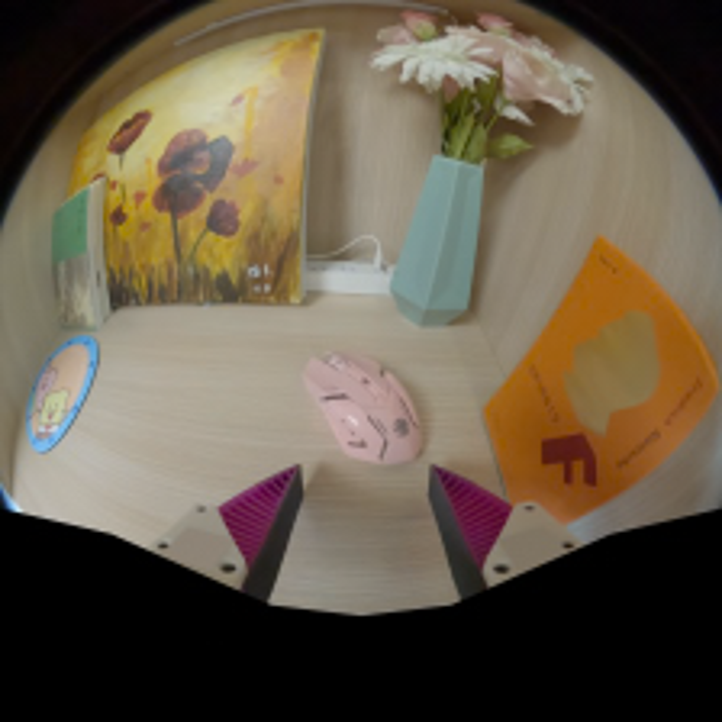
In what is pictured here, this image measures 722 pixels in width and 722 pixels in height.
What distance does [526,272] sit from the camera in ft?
0.813

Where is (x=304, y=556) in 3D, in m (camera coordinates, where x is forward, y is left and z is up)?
(0.152, 0.038, -0.131)

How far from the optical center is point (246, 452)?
0.202 m

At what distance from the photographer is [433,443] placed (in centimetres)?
22.7

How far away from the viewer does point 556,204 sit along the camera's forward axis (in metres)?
0.184

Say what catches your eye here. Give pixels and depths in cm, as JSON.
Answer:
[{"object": "teal vase", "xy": [443, 233], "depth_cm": 24.4}, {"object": "flower painting", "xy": [201, 178], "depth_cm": 23.5}, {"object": "orange card", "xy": [597, 381], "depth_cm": 12.1}, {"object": "mouse", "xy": [365, 407], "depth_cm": 20.3}, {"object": "desk", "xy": [195, 420], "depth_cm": 21.5}]

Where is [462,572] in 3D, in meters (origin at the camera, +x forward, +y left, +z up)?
(0.077, -0.038, -0.079)

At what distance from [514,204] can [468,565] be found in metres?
0.335

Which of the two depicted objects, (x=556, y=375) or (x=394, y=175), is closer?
(x=556, y=375)

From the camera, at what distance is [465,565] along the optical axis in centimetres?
7.5

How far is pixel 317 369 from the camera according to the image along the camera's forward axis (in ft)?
0.787

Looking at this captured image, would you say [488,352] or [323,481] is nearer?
[323,481]

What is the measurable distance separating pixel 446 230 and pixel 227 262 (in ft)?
0.816

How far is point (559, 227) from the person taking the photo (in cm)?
18.8

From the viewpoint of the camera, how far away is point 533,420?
0.584 ft

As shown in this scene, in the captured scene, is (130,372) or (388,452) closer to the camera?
(388,452)

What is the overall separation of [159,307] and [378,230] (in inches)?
13.43

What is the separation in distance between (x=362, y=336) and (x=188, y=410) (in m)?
0.200
